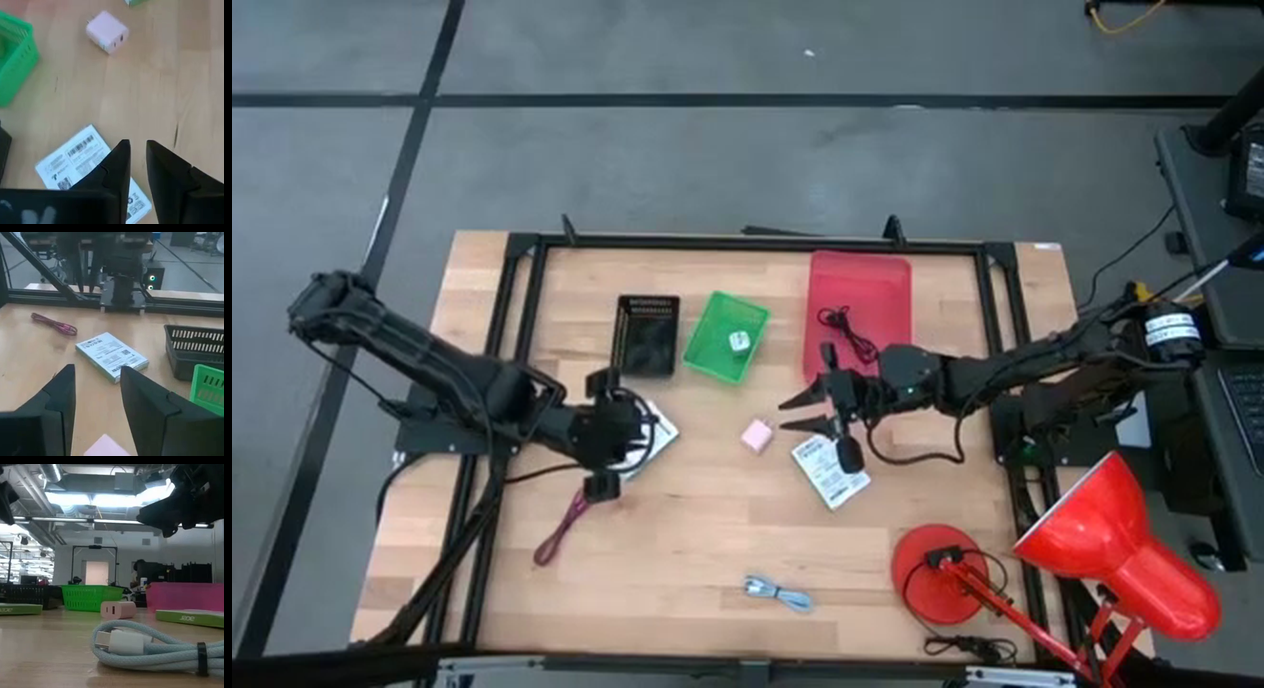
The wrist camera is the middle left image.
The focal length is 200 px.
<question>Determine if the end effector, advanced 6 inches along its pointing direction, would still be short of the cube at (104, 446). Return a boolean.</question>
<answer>false</answer>
